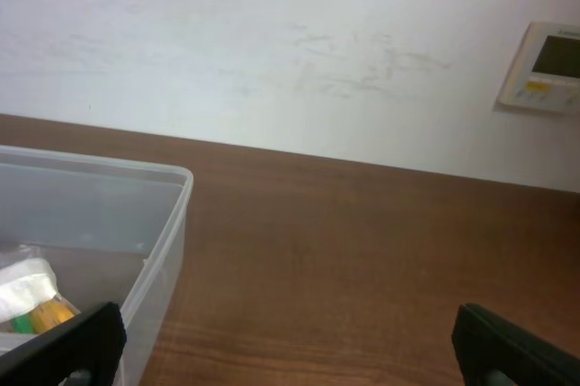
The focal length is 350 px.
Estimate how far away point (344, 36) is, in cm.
53.3
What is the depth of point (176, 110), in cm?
59.8
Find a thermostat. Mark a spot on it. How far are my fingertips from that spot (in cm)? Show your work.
Where the fingertips would meet: pixel (286, 319), depth ~ 9.5 cm
Thermostat: pixel (565, 53), depth ~ 51.5 cm
Ahead = object depth - fingertip depth = 51.5 - 9.5 = 42.0 cm
Right of the fingertips ~ 41.6 cm
Down from the fingertips ~ -24.2 cm
Straight-line distance = sqrt(ahead**2 + right**2 + down**2) = sqrt(42.0**2 + 41.6**2 + (-24.2)**2) = 63.9 cm
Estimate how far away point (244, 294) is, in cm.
32.9
